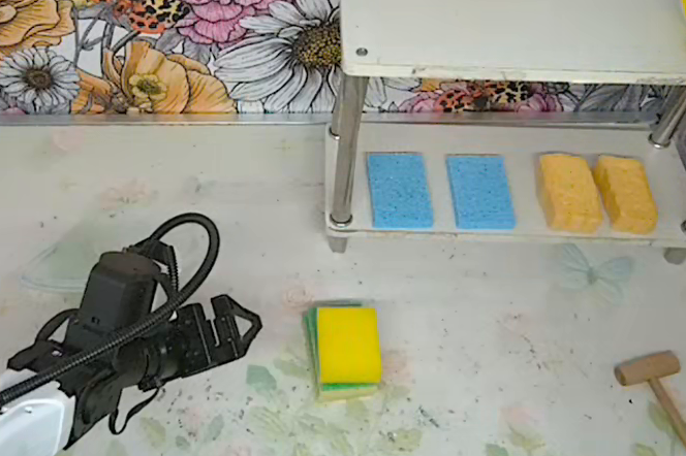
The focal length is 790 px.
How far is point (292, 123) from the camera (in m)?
1.293
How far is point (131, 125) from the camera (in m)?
1.266
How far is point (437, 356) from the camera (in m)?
0.983
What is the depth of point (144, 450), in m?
0.900
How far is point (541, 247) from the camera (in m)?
1.080
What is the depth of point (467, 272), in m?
1.062
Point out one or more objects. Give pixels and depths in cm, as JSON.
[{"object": "green scrub sponge", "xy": [345, 339], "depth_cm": 91.8}, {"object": "small wooden mallet", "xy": [649, 366], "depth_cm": 94.6}, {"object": "white two-tier shelf", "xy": [490, 102], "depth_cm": 128.6}]
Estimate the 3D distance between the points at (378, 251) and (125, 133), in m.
0.456
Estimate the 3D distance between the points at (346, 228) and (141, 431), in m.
0.360
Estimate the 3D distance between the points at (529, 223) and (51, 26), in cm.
73.4
